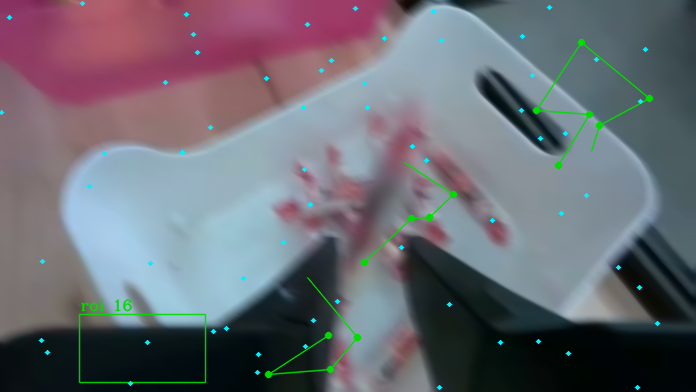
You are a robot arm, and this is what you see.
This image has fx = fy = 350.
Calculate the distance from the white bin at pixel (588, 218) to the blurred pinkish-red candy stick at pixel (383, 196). 10.0 cm
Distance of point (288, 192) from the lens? 20.3 cm
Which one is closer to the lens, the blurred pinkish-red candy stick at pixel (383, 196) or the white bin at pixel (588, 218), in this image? the white bin
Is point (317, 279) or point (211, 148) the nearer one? point (317, 279)
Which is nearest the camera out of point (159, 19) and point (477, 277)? point (477, 277)
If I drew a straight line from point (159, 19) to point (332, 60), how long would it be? 11.9 cm
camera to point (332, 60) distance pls 26.6 cm
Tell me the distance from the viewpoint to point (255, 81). 24.7 cm
